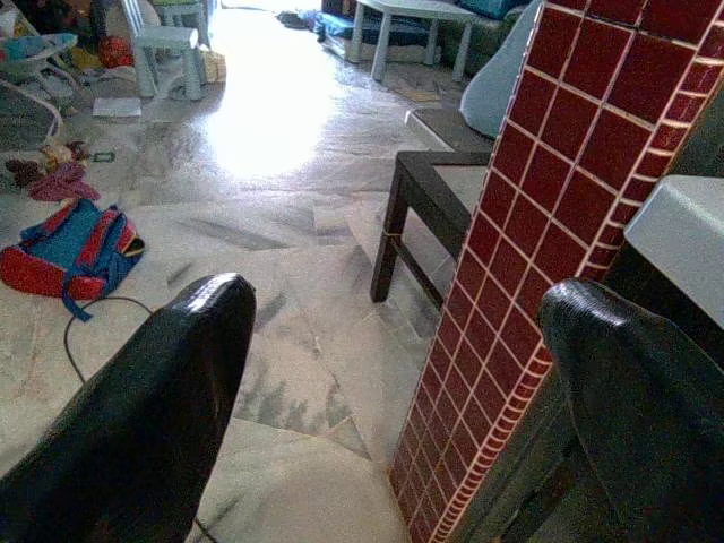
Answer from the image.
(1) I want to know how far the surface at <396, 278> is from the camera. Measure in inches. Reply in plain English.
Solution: From the lens, the surface at <396, 278> is about 51.7in away.
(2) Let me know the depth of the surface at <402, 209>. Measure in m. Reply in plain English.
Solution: The depth of the surface at <402, 209> is 1.038m.
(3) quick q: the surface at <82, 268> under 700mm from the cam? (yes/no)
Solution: No
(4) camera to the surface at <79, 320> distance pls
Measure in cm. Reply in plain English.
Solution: The distance from the camera to the surface at <79, 320> is 105.4cm.
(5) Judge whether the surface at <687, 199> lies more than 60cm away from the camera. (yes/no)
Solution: No
